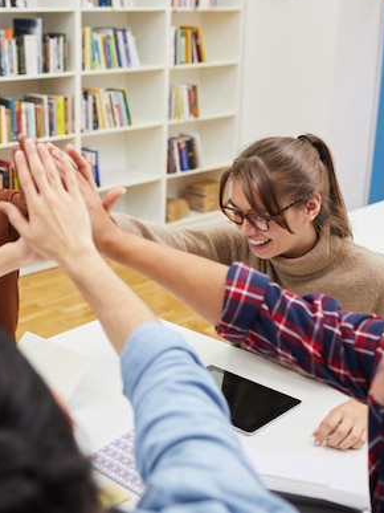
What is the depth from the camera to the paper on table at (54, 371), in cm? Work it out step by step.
Edges: (18, 342), (79, 381)
Actual size parallel to the image plane ≈ 16.2 cm
Size in pixels = √((79 - 18)² + (381 - 342)²) = 72 px
Focal length ≈ 750 px
Depth = focal length · actual size / size in pixels = 750 · 16.2 / 72 = 168.8 cm
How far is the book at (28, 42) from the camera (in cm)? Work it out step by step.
Edges: (27, 17), (29, 74)
Actual size parallel to the image plane ≈ 33.3 cm
Size in pixels = √((29 - 27)² + (74 - 17)²) = 57 px
Depth = focal length · actual size / size in pixels = 750 · 33.3 / 57 = 438.2 cm
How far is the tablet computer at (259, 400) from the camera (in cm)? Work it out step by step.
Edges: (207, 367), (299, 404)
Actual size parallel to the image plane ≈ 21.8 cm
Size in pixels = √((299 - 207)² + (404 - 367)²) = 99 px
Depth = focal length · actual size / size in pixels = 750 · 21.8 / 99 = 165.2 cm
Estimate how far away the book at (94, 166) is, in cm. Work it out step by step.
Edges: (82, 147), (100, 186)
Actual size parallel to the image plane ≈ 28.1 cm
Size in pixels = √((100 - 82)² + (186 - 147)²) = 43 px
Depth = focal length · actual size / size in pixels = 750 · 28.1 / 43 = 490.1 cm
